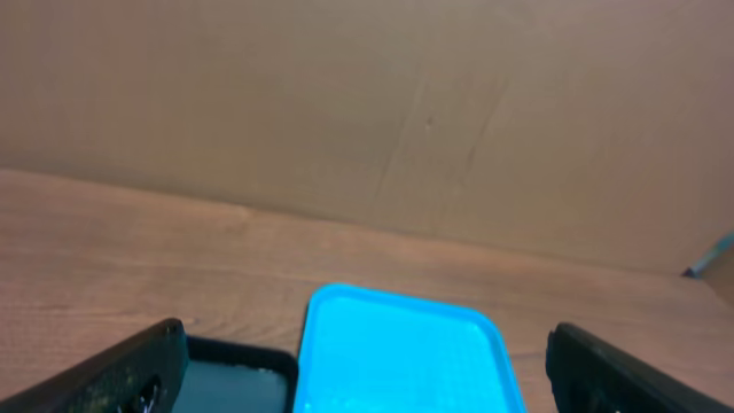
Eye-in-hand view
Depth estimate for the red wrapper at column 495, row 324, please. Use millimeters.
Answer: This photo doesn't show any red wrapper.
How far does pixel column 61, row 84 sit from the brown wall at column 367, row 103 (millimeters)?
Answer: 456 mm
